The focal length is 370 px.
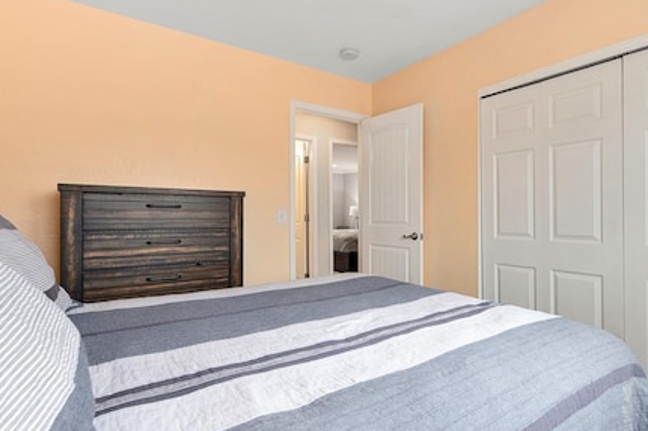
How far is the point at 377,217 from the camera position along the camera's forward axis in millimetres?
3661

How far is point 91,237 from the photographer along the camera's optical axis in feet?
7.44

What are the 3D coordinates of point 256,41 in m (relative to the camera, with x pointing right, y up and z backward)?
(-0.50, 1.37, -3.03)

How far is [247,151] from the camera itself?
3.20 metres

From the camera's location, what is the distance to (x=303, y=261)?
5.56 metres

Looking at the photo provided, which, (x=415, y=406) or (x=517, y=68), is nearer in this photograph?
(x=415, y=406)

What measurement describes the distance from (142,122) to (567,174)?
113 inches

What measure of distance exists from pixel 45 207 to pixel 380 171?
252cm

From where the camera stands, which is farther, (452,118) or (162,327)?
(452,118)

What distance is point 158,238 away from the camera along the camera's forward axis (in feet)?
8.08

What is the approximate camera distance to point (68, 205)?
2225 millimetres

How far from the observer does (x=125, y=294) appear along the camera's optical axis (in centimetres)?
232

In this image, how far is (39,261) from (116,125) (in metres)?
1.54

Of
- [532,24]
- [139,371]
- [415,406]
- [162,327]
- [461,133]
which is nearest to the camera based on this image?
[415,406]

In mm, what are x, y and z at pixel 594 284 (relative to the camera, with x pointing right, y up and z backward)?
(1632, -412, -2066)

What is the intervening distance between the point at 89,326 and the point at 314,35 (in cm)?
246

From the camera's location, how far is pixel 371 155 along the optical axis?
3.71m

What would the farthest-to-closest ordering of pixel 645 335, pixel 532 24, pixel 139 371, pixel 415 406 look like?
pixel 532 24 > pixel 645 335 > pixel 139 371 > pixel 415 406

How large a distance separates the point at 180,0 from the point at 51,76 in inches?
36.3

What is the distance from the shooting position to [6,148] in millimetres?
2457

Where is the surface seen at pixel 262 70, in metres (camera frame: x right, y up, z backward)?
(-0.49, 1.23, -3.27)

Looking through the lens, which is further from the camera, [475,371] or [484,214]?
[484,214]

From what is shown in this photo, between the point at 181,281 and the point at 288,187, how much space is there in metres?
1.24
